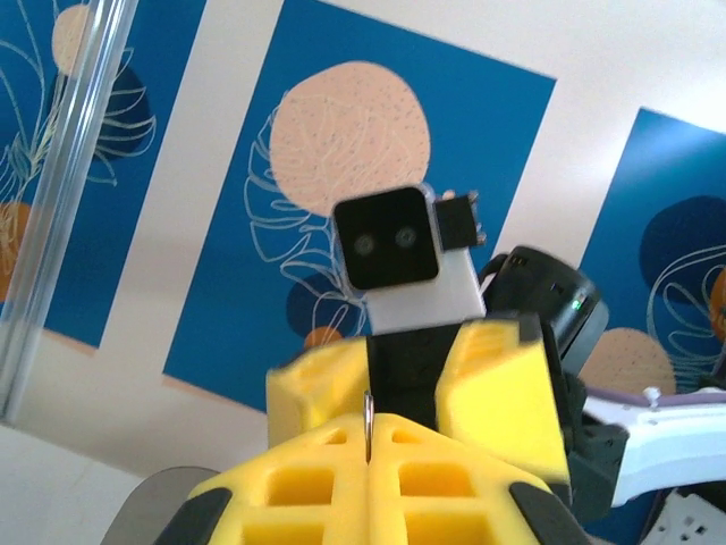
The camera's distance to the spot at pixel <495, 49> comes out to 25.2 inches.
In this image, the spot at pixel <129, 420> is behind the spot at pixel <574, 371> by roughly 17.3 inches.
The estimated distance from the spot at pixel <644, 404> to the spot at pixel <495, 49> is 20.7 inches.
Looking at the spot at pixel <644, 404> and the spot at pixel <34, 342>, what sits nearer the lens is the spot at pixel <644, 404>.
